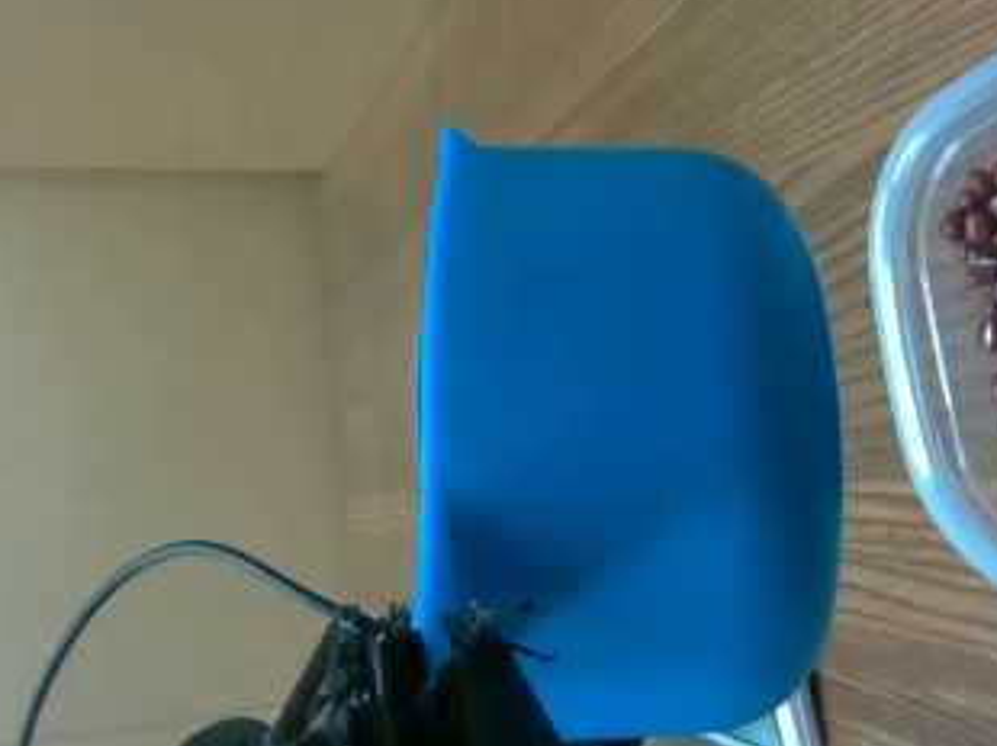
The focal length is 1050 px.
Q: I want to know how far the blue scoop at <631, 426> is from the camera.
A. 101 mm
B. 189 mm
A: A.
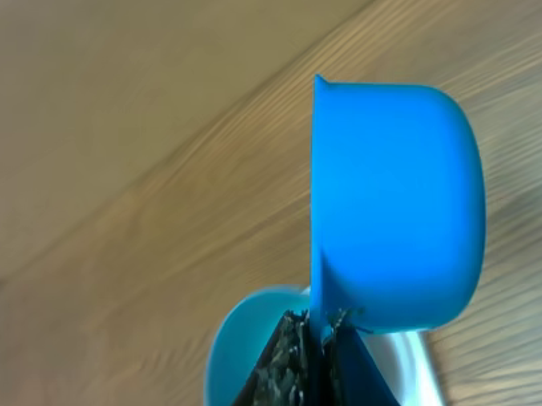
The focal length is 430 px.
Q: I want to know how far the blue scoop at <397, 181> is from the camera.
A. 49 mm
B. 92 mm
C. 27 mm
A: B.
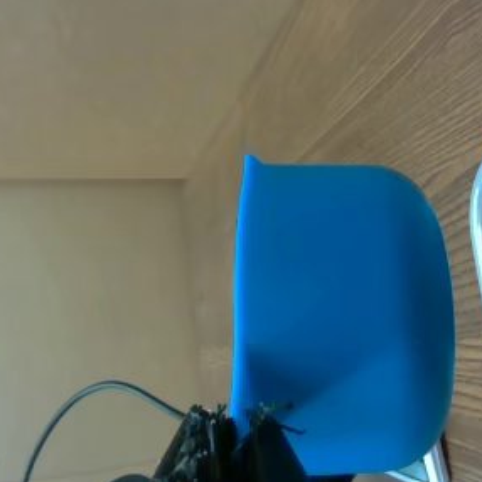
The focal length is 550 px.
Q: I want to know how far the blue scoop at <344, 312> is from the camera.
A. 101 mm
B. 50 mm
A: A.
